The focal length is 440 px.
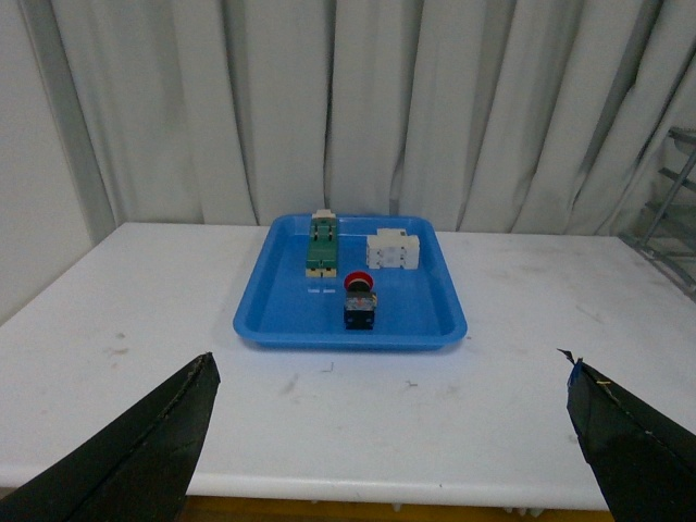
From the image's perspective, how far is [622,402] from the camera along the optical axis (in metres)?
0.084

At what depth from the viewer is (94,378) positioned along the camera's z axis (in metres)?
0.448

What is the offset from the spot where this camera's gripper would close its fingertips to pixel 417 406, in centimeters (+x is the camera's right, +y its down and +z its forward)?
(5.9, 11.4, 32.3)

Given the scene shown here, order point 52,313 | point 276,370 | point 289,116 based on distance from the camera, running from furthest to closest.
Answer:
point 289,116
point 52,313
point 276,370

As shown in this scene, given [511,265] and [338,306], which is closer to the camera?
[338,306]

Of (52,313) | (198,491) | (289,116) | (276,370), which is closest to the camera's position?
(198,491)

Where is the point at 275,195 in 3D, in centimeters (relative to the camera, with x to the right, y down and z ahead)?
(-11.8, -11.9, 71.3)

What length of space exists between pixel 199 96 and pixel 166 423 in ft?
2.073

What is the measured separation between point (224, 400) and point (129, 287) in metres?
0.264

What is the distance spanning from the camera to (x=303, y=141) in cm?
65.7

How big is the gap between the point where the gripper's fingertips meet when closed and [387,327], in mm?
430

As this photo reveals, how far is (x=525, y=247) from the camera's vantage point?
2.352 ft

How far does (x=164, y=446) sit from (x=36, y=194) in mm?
638

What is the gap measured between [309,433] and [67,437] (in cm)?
21.7

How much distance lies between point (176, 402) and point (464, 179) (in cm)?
68.5

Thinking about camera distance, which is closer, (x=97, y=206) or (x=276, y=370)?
(x=276, y=370)

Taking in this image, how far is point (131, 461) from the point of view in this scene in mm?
68

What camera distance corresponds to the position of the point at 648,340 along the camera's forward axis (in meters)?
0.520

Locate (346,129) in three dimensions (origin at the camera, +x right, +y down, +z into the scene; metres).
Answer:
(-0.002, -0.205, 0.647)

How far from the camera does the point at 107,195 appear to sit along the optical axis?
0.716m

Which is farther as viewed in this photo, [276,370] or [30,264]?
[30,264]

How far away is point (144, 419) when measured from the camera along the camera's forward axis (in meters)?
0.075

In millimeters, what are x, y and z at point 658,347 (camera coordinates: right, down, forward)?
(370, 95, 511)

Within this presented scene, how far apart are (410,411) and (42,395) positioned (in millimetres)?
365

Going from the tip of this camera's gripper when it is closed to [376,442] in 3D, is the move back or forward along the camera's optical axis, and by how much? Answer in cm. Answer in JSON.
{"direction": "forward", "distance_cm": 28.6}

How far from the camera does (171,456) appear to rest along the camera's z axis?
8.0 cm

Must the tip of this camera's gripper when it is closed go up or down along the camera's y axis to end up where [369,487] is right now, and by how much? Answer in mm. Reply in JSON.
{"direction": "down", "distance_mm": 158}
